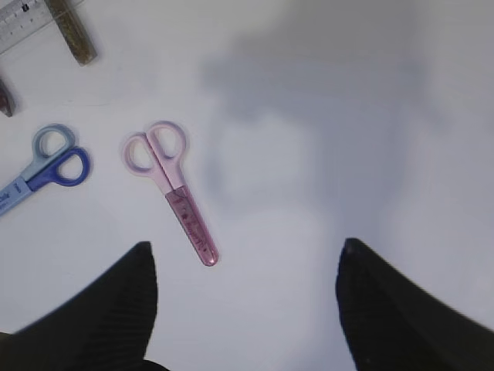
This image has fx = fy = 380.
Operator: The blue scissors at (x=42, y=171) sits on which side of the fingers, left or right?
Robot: Left
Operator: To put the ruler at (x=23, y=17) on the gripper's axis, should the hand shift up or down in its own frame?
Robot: Up
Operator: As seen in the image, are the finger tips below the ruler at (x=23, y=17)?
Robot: Yes
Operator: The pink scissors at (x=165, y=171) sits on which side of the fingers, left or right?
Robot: Left
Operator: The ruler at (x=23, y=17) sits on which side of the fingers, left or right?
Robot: Left
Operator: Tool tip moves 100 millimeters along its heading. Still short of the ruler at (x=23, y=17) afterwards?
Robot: Yes
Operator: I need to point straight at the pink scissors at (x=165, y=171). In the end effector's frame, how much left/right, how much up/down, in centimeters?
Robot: 6.1 centimeters to the left, then 5.4 centimeters down
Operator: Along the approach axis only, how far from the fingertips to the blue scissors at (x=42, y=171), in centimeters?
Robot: ~19.2 centimeters
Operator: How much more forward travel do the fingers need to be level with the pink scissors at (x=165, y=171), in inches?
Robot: ~7.1 inches
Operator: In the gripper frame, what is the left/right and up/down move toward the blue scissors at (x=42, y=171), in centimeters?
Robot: 16.5 centimeters to the left, then 5.8 centimeters down
